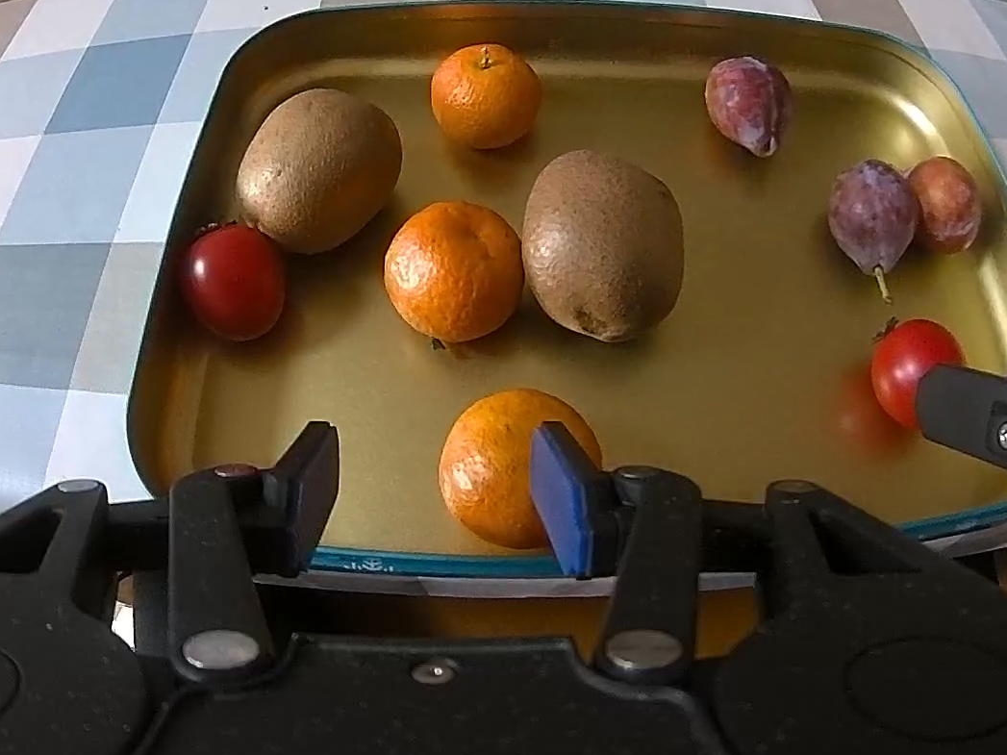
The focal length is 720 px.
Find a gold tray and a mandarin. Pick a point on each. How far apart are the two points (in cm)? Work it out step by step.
Gold tray: pixel (726, 397), depth ≈ 21.5 cm
Mandarin: pixel (454, 275), depth ≈ 20.7 cm
Difference in the image plane ≈ 9.6 cm
Depth difference = 21.5 − 20.7 = 0.8 cm
Straight-line distance = √(difference in the image plane² + depth difference²) = √(9.6² + 0.8²) = 9.6 cm
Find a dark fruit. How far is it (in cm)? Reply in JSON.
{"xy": [747, 93], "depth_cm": 24.6}
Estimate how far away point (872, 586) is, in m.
0.063
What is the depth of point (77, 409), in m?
0.226
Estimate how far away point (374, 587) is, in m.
0.178
